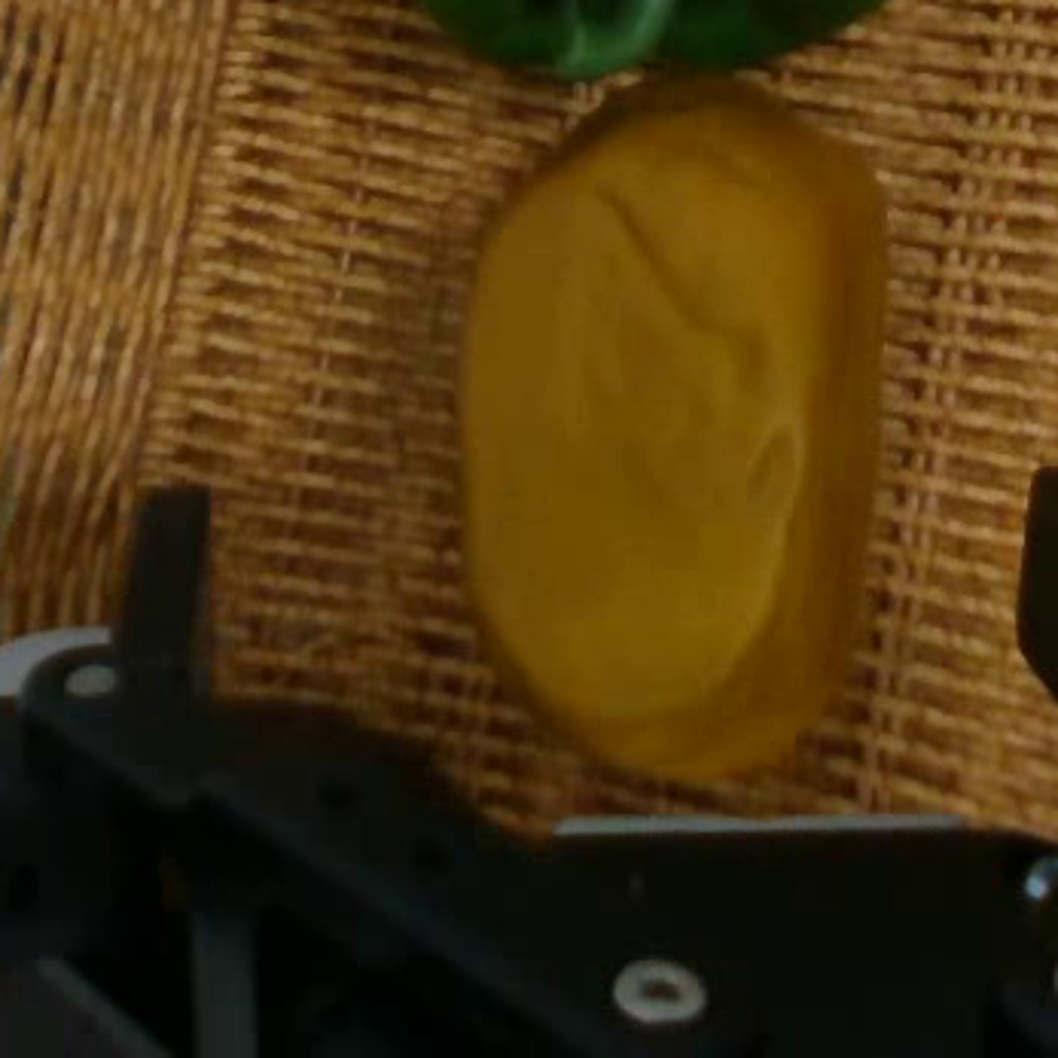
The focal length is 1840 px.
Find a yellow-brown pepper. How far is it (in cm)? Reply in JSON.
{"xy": [675, 422], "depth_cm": 21.8}
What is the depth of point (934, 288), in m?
0.27
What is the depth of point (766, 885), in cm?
11.2
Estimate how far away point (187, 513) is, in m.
0.17
